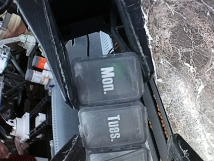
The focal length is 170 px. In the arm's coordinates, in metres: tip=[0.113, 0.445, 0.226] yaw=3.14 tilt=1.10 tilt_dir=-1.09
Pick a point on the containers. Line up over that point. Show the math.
Containers: pixel (108, 100)
Going straight down, the gripper lands at: (126, 142)
Gap right in the image: about 0.001 m
Gap up in the image: about 0.024 m
Image right, in the arm's axes = (cos(yaw), sin(yaw)) = (cos(3.14), sin(3.14)) = (-1.000, 0.002)
Image up, in the arm's axes = (-sin(yaw), cos(yaw)) = (-0.002, -1.000)
Move = gap right * image right + gap up * image up = 0.001 * (-1.000, 0.002) + 0.024 * (-0.002, -1.000) = (-0.001, -0.024) m
Goal = tip + move = (0.113, 0.445) + (-0.001, -0.024) = (0.112, 0.421) m
Length of the move = sqrt((-0.001)^2 + (-0.024)^2) = 0.024 m
Lined up before the move (within 0.02 m)? 0.024 >= 0.02, so no
